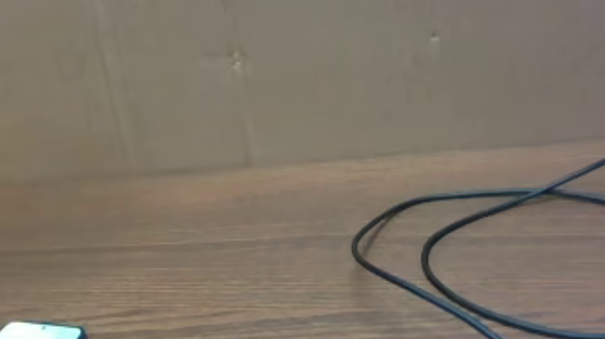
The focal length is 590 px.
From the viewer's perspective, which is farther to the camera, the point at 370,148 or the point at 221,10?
the point at 370,148

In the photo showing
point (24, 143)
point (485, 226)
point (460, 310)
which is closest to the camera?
point (460, 310)

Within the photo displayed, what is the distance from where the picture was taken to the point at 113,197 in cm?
62.4

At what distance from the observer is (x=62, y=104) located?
0.655 meters

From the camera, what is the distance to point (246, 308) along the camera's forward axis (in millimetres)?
419

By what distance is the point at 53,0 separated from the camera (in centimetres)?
60.8

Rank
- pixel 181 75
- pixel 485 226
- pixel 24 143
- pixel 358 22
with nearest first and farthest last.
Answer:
pixel 485 226 → pixel 358 22 → pixel 181 75 → pixel 24 143

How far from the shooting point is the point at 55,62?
635mm

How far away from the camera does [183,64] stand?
0.620m

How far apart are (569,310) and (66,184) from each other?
21.02 inches

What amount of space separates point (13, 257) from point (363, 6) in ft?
1.346

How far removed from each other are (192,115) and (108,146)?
0.375 ft

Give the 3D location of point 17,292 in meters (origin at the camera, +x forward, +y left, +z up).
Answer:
(0.470, 0.244, -0.106)

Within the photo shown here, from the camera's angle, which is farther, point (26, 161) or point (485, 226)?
point (26, 161)

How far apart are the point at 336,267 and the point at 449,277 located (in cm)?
7.9

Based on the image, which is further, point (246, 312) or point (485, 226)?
point (485, 226)

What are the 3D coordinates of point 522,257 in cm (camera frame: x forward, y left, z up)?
(43.9, -14.8, -6.2)

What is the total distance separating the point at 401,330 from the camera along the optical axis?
0.382m

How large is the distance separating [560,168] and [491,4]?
0.155 m

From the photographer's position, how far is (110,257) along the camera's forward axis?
50.7 centimetres

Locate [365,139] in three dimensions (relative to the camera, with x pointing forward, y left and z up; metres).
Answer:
(0.629, -0.061, 0.030)

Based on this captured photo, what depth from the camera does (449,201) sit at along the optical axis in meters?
0.525

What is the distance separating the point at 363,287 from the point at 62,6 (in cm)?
43.5
